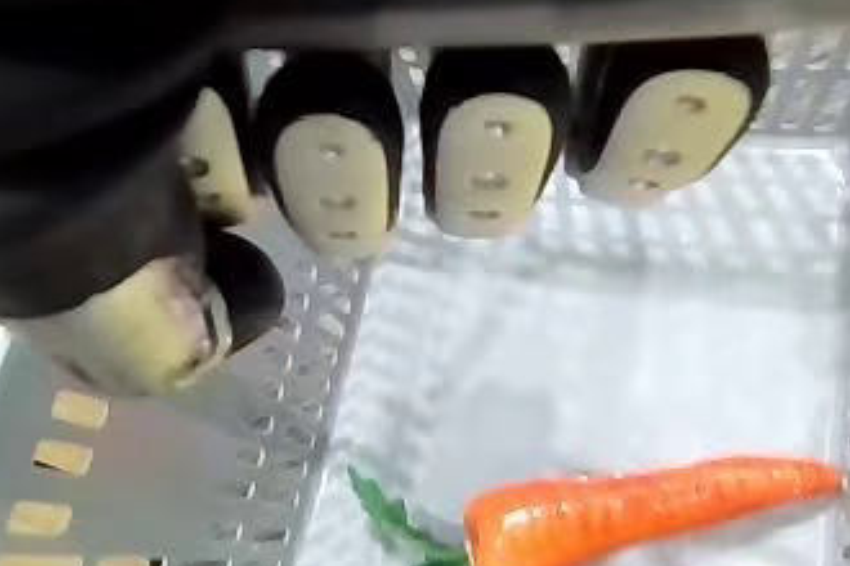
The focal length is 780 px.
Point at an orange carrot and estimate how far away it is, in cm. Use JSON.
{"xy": [534, 528], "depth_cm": 26.9}
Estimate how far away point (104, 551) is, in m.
0.237
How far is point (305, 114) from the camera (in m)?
0.087
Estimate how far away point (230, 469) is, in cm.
29.1
